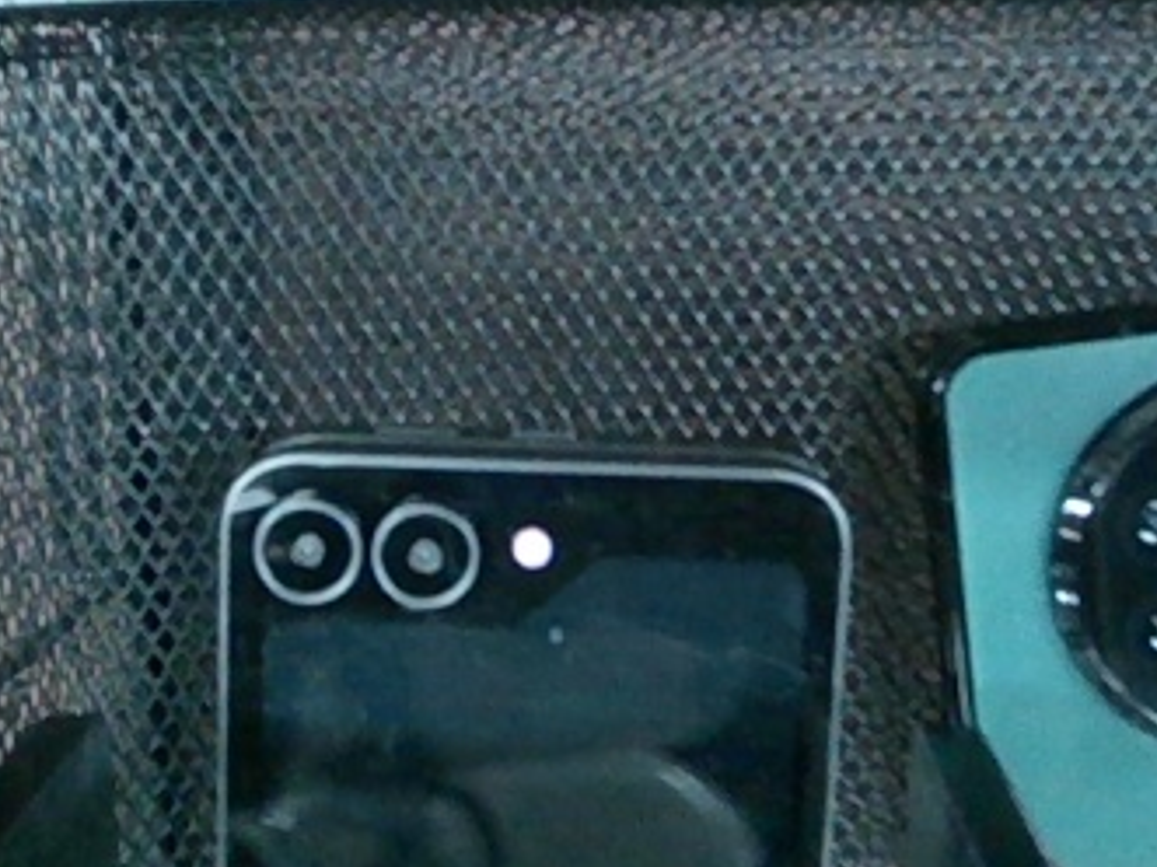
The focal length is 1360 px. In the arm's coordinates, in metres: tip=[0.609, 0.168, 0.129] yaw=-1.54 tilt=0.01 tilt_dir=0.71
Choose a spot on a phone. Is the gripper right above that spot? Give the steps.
Phone: pixel (529, 676)
Going straight down, the gripper lands at: (524, 756)
Error right in the picture ≈ 0.001 m
Error up in the picture ≈ 0.013 m
Picture right, in the arm's axes = (cos(yaw), sin(yaw)) = (cos(-1.54), sin(-1.54)) = (0.031, -1.000)
Picture up, in the arm's axes = (-sin(yaw), cos(yaw)) = (1.000, 0.031)
Move = error right × picture right + error up × picture up = 0.001 × (0.031, -1.000) + 0.013 × (1.000, 0.031) = (0.013, -0.001) m
New position = tip + move = (0.609, 0.168) + (0.013, -0.001) = (0.622, 0.167) m
Length of the move = √(0.013² + (-0.001)²) = 0.013 m
Lined up (within 0.02 m)? 0.013 < 0.02, so yes
